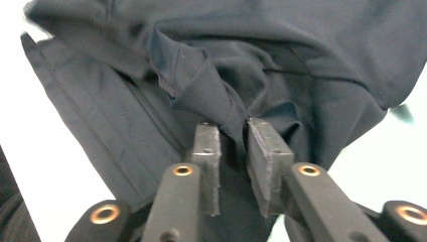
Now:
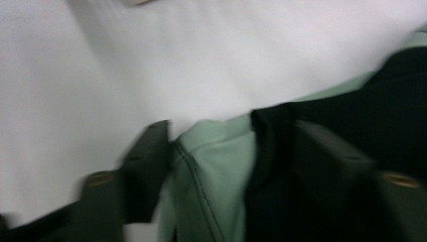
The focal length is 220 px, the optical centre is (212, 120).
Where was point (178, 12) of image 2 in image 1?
out of view
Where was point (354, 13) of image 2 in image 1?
out of view
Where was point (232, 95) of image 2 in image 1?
out of view
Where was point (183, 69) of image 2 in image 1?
out of view
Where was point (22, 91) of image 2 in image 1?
out of view
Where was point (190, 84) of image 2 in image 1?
out of view
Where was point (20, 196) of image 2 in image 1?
out of view
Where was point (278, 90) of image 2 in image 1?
out of view
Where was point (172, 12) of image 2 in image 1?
out of view
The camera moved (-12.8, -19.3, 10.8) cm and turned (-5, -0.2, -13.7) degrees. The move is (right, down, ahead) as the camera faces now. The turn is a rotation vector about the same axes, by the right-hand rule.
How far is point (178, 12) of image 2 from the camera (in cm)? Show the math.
Match in image 1: out of view, so can't triangulate
Depth ≈ 14.8 cm
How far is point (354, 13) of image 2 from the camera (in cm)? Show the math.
Match in image 1: out of view, so can't triangulate
Depth ≈ 15.5 cm
